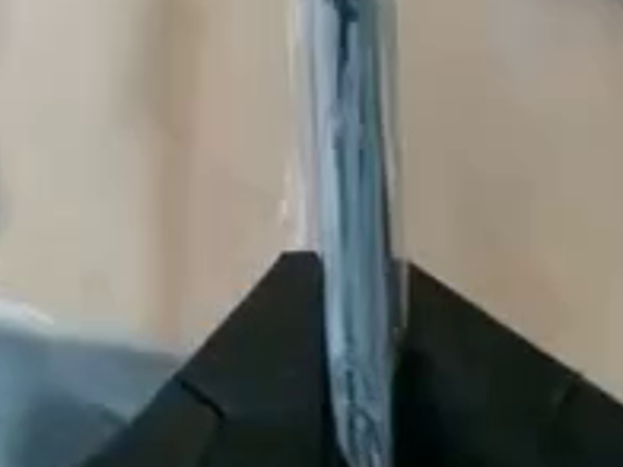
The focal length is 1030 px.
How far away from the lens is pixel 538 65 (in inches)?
6.05

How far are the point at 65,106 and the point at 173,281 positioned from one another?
0.05 meters

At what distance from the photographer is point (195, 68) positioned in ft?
0.60

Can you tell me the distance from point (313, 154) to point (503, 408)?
95 mm

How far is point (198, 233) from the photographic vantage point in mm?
168

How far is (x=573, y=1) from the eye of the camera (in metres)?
0.15

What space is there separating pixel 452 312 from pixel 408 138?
0.231ft

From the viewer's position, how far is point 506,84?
0.508 feet

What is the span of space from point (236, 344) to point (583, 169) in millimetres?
77

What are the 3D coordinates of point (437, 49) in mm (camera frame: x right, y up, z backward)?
(19, 29, -162)

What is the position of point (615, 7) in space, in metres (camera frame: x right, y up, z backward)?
(0.044, 0.033, -0.152)

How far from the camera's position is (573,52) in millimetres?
152

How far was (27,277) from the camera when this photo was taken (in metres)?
0.18

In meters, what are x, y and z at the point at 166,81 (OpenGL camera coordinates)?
(-0.026, 0.028, -0.184)

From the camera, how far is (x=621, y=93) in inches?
5.78

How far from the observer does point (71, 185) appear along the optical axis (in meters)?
0.18
